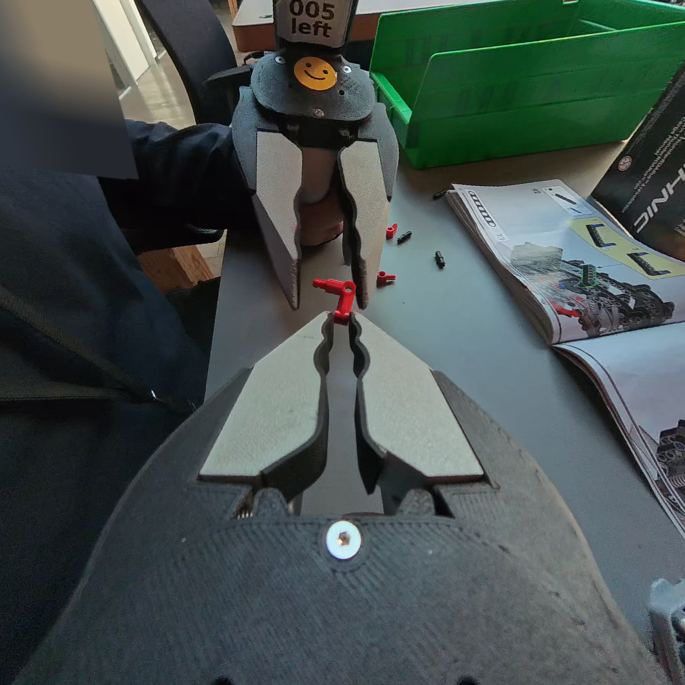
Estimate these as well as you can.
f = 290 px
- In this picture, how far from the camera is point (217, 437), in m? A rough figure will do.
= 0.07
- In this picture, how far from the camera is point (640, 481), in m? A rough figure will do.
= 0.15
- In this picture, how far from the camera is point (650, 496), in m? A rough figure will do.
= 0.14
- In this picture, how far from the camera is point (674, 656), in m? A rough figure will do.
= 0.09
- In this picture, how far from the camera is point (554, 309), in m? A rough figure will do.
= 0.20
